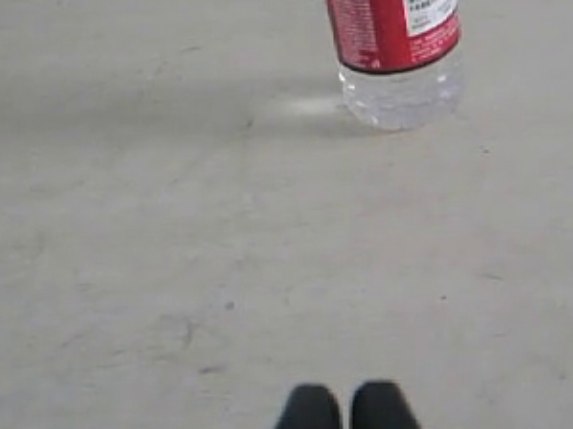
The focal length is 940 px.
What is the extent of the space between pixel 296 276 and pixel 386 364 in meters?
0.071

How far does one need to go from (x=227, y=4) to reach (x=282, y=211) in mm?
255

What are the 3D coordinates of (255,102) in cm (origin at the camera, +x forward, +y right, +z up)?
(54.8, -1.8, 6.5)

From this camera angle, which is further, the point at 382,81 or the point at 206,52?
the point at 206,52

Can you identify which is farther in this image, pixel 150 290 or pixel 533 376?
pixel 150 290

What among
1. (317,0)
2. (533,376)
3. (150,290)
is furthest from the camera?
(317,0)

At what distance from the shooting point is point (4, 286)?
0.460 metres

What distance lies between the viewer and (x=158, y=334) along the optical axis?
1.340 feet

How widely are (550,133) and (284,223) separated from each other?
140mm

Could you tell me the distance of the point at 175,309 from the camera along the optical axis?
42.0 centimetres

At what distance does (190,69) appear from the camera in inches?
23.52

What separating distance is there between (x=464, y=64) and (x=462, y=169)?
104mm

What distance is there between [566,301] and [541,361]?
3.3 cm

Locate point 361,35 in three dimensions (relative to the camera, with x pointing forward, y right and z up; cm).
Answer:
(47.8, 3.8, 9.1)

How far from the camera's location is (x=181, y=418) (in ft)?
1.208

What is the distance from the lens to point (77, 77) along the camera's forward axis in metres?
0.620

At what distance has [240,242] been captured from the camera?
1.469ft

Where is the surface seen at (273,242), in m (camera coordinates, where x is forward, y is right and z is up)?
(0.442, -0.006, -0.013)

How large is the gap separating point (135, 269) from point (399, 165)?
0.453ft

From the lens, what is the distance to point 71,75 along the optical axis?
62.4cm

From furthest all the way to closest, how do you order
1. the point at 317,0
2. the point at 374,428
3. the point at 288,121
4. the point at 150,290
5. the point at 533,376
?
the point at 317,0 → the point at 288,121 → the point at 150,290 → the point at 533,376 → the point at 374,428

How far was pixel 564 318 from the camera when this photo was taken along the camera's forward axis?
1.189 feet
